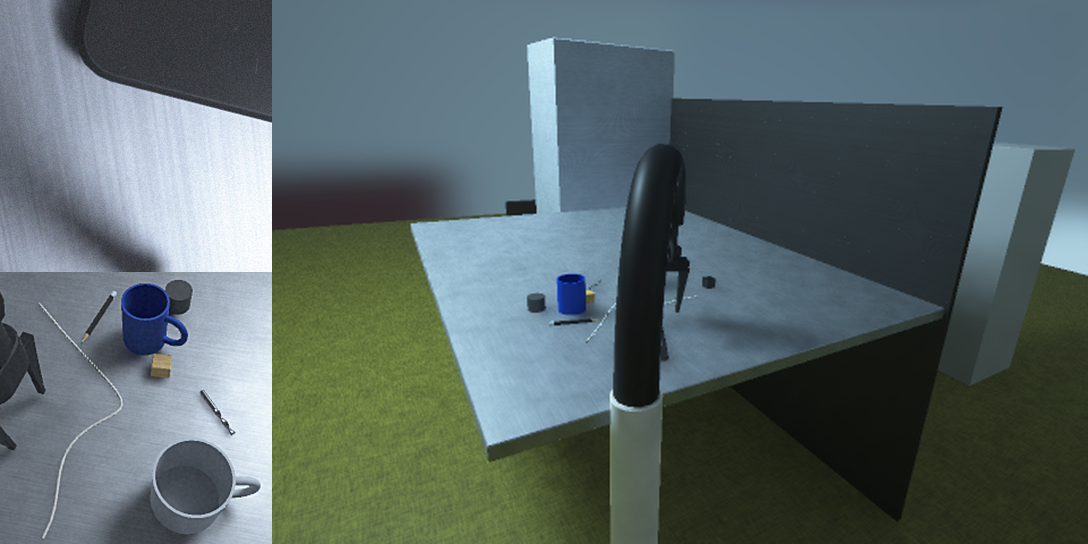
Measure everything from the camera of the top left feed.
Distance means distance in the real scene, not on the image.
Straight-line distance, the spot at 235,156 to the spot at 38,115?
roughly 4.9 cm
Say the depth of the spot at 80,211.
roughly 15.3 cm
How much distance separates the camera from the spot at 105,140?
roughly 15.0 cm
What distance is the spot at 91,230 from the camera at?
roughly 15.5 cm
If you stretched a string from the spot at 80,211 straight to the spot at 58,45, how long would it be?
roughly 4.1 cm
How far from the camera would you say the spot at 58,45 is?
roughly 14.3 cm
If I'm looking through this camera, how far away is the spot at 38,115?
roughly 14.6 cm
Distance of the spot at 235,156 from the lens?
roughly 15.7 cm
